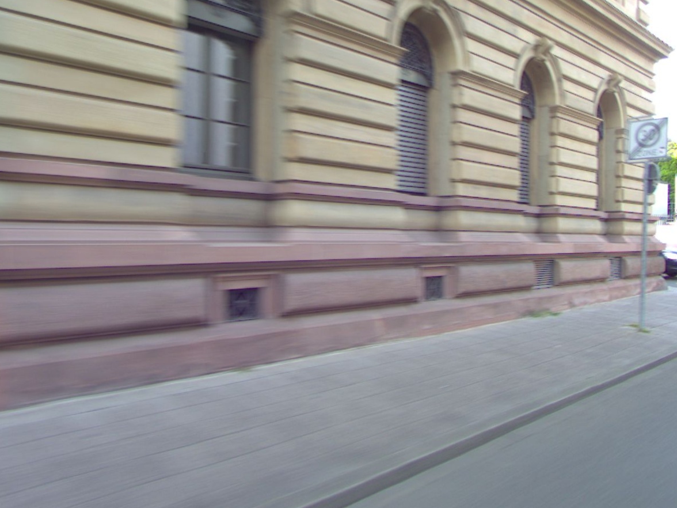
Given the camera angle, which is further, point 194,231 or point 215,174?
point 215,174

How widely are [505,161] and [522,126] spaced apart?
1.75 metres

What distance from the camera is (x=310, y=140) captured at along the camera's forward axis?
643cm

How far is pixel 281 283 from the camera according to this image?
6.10 meters

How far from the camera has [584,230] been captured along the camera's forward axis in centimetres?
1175

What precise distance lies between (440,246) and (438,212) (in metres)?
1.01

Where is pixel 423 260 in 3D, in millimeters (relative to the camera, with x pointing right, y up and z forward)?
(1148, -81, 7903)

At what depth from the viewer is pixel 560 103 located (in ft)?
35.8

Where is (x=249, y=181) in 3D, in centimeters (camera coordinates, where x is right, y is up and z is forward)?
(-99, 78, 623)

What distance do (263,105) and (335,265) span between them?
1.96 metres

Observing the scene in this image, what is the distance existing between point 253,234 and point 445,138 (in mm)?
3901

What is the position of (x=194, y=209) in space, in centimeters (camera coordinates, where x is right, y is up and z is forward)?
(-148, 44, 576)

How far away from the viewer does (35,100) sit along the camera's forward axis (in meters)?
4.33

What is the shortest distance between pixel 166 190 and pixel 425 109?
4885 mm

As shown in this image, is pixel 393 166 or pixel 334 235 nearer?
pixel 334 235

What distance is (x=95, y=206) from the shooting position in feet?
15.4

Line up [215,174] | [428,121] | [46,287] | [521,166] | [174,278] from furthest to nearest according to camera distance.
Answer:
[521,166]
[428,121]
[215,174]
[174,278]
[46,287]

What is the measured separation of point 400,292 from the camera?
7404mm

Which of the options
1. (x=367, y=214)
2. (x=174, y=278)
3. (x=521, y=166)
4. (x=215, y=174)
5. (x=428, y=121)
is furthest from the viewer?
(x=521, y=166)

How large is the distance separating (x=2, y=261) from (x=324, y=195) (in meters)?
3.52

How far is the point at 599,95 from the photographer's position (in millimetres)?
12939

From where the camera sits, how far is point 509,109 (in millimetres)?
9504
